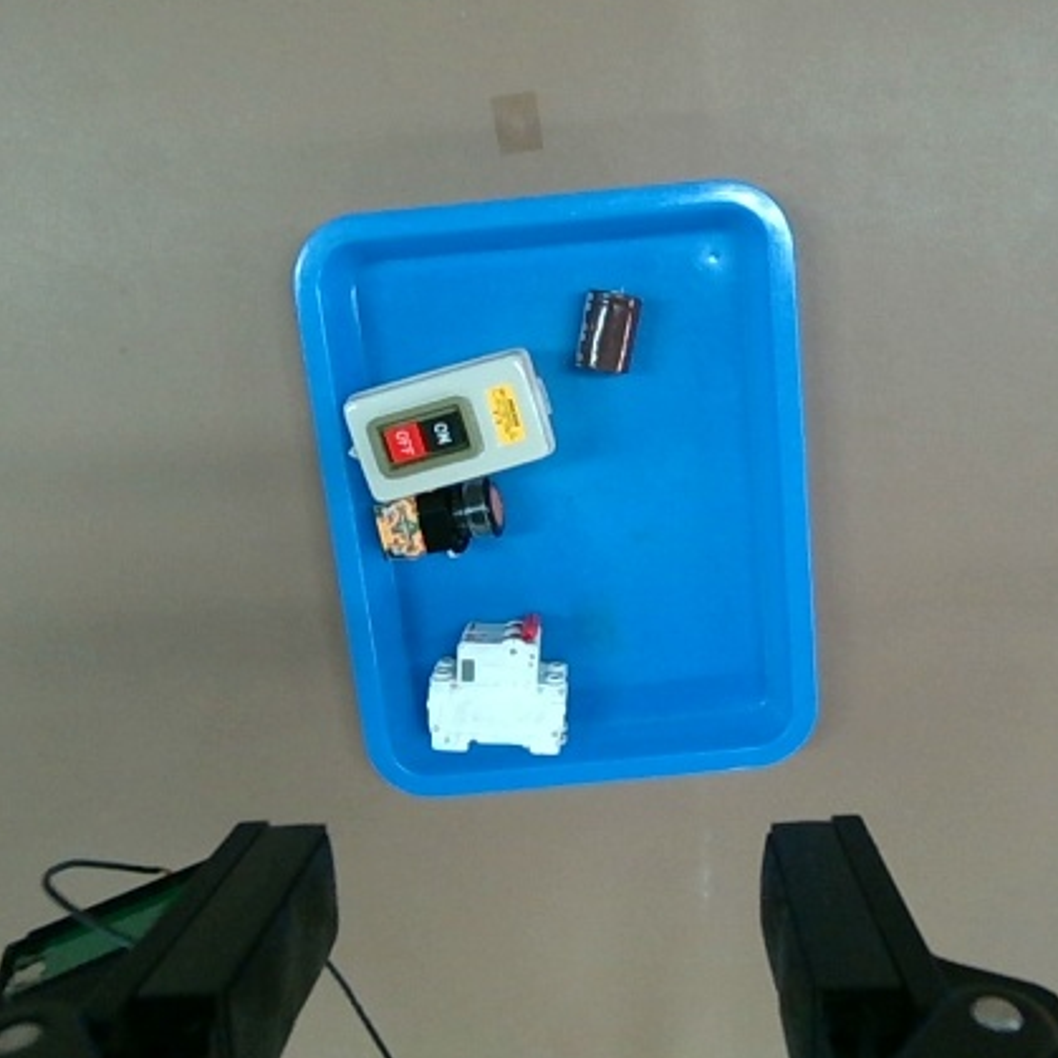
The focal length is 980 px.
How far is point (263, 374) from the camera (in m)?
0.548
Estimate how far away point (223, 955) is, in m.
0.126
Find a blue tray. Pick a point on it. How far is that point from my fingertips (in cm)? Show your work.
Where the fingertips would meet: pixel (550, 873), depth ≈ 16.4 cm
Blue tray: pixel (657, 544), depth ≈ 57.4 cm
Forward = object depth − fingertip depth = 57.4 − 16.4 = 41.0 cm
Right of the fingertips ≈ 3.7 cm
Down from the fingertips ≈ -3.8 cm
Distance = √(forward² + right² + down²) = √(41.0² + 3.7² + (-3.8)²) = 41.3 cm
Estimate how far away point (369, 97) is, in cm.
51.7
